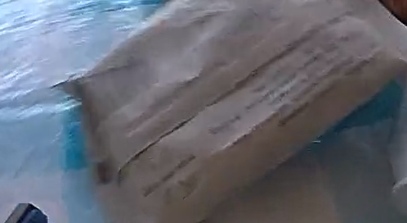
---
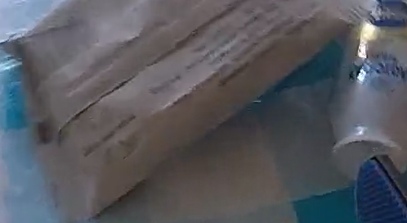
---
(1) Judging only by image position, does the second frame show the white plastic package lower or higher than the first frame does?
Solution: higher
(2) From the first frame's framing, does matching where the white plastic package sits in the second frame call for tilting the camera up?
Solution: no
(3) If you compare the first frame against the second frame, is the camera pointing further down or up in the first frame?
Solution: up
